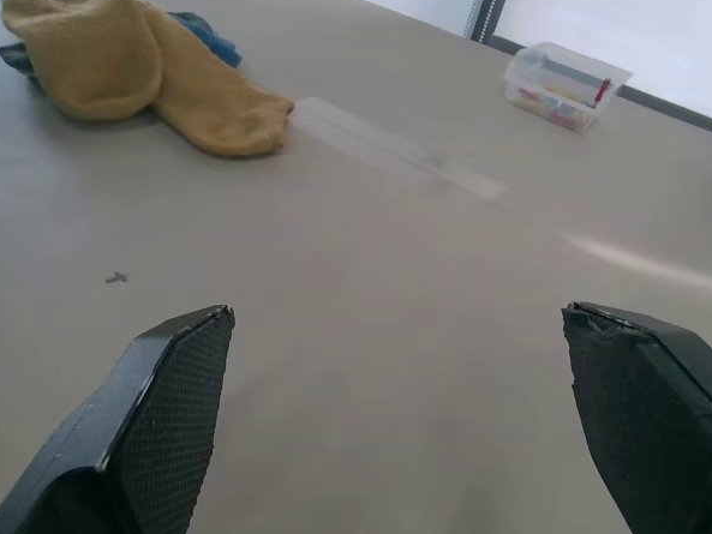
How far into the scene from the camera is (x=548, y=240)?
297 millimetres

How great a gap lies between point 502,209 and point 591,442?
24.6cm

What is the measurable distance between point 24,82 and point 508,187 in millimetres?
342

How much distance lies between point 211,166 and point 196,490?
23.7 cm

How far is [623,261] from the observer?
0.297 m

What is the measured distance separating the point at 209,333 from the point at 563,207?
0.306 meters

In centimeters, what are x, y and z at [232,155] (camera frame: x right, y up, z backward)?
(-7.7, 6.9, -29.3)

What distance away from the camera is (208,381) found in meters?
0.087

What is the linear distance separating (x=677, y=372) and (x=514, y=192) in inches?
11.25

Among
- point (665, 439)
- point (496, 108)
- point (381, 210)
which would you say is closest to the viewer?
point (665, 439)

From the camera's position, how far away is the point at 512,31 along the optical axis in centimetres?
77.3

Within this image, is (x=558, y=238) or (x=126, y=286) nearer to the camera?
(x=126, y=286)

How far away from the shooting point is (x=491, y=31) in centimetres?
77.2

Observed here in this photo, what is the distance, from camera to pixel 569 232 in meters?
0.310

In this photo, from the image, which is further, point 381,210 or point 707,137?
point 707,137

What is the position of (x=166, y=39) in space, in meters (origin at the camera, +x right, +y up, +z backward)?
(-0.133, 0.160, -0.330)

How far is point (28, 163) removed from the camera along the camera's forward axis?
251mm

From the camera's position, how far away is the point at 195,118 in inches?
12.06

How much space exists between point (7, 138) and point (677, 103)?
79.5 cm

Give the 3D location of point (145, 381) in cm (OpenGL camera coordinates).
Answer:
(-2.9, -1.6, -6.6)

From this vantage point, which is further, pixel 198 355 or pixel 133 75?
pixel 133 75

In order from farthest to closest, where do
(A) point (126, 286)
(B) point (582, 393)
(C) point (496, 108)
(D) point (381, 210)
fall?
(C) point (496, 108)
(D) point (381, 210)
(A) point (126, 286)
(B) point (582, 393)

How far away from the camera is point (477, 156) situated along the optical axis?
0.369 metres
